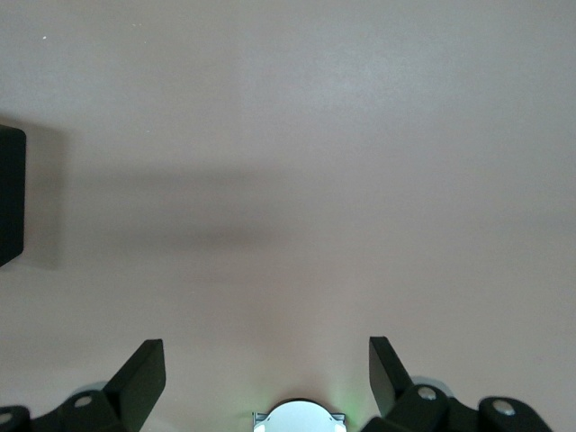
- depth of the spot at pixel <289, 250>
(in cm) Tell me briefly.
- Somewhere near 60.9 centimeters.
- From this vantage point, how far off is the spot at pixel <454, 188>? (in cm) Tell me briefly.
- That's 57.7 centimeters.
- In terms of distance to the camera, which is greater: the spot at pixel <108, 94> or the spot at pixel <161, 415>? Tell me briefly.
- The more distant is the spot at pixel <161, 415>.
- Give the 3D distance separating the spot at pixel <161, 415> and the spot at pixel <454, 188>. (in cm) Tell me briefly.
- It comes to 71.5 centimeters.
